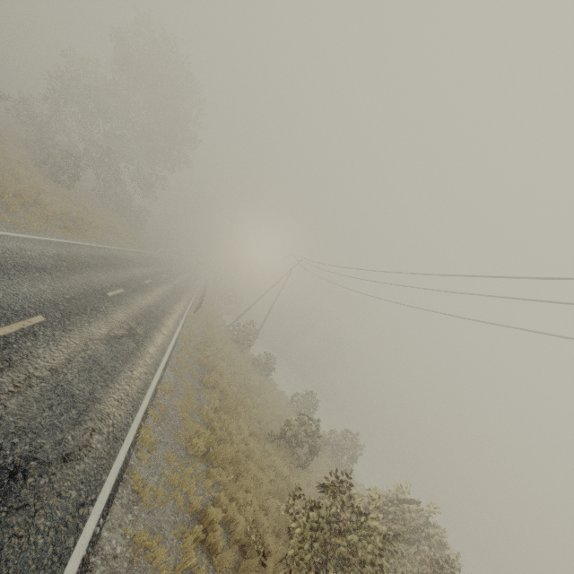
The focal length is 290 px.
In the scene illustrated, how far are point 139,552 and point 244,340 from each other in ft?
77.5

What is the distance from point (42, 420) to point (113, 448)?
156 cm

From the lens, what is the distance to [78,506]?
469 cm

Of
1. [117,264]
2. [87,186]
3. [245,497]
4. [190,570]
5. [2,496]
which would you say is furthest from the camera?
[87,186]

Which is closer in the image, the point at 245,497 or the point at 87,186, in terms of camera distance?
the point at 245,497

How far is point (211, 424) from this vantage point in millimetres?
10492

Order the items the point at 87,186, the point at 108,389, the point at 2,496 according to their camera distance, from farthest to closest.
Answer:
the point at 87,186 > the point at 108,389 > the point at 2,496

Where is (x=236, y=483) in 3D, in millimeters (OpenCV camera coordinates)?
(-1593, 6190, 9023)

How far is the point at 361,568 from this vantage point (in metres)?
6.23

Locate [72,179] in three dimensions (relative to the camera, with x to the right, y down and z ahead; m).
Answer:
(-18.54, -9.25, 24.77)

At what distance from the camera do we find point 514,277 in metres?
8.94

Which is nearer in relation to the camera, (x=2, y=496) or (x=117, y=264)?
(x=2, y=496)

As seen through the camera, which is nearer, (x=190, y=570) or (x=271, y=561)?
(x=190, y=570)

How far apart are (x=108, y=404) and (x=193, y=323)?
1552cm

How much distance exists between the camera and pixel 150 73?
2936cm

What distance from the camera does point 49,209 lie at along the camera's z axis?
15.7 m

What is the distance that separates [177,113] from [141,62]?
574 cm

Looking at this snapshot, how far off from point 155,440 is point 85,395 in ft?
7.25

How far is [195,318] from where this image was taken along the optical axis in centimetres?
2470

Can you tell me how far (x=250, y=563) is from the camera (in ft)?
21.6

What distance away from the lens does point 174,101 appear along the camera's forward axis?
35.0 meters

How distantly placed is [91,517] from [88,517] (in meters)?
0.07
